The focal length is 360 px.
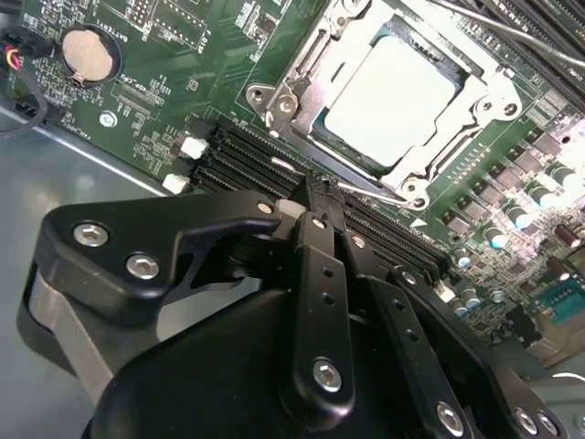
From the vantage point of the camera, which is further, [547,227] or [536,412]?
[547,227]

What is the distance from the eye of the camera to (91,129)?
0.168 m

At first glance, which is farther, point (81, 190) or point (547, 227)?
point (547, 227)

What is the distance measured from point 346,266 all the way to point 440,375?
44 mm

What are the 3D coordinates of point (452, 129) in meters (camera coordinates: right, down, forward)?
(0.069, -0.038, 0.154)

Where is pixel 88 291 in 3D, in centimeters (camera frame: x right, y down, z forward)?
(-3.7, 1.3, 6.5)

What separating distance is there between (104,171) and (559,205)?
22.0 cm

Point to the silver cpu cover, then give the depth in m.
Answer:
(298, 86), 0.149 m

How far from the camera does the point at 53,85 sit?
0.157 m

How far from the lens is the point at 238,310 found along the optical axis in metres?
0.076

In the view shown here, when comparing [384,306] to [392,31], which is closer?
[384,306]

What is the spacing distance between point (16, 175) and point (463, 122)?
184mm

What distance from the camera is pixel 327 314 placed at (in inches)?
3.04

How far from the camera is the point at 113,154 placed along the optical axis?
0.570 ft

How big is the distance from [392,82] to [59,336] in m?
0.136

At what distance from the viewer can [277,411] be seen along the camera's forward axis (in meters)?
0.060

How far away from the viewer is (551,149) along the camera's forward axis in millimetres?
157

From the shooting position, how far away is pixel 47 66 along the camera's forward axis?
153 mm
